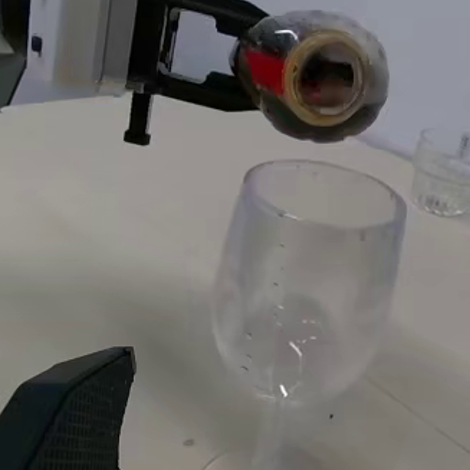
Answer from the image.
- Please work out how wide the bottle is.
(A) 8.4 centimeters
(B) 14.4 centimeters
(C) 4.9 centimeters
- (C) 4.9 centimeters
